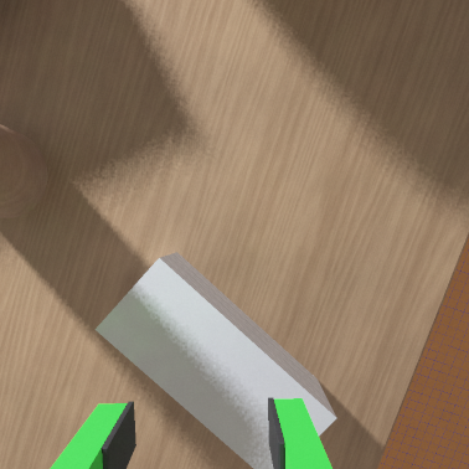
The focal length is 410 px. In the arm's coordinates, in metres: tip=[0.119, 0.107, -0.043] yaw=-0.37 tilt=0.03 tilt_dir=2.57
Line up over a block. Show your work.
Block: at (211, 357)
Where the gripper would land: (208, 390)
Gap right in the image ≈ 0.002 m
Gap up in the image ≈ 0.012 m
Image right, in the arm's axes = (cos(yaw), sin(yaw)) = (cos(-0.37), sin(-0.37)) = (0.932, -0.362)
Image up, in the arm's axes = (-sin(yaw), cos(yaw)) = (0.362, 0.932)
Move = gap right × image right + gap up × image up = 0.002 × (0.932, -0.362) + 0.012 × (0.362, 0.932) = (0.006, 0.010) m
Target = tip + move = (0.119, 0.107) + (0.006, 0.010) = (0.125, 0.117) m
Length of the move = √(0.006² + 0.010²) = 0.012 m
Lined up before the move (within 0.02 m)? 0.012 < 0.02, so yes
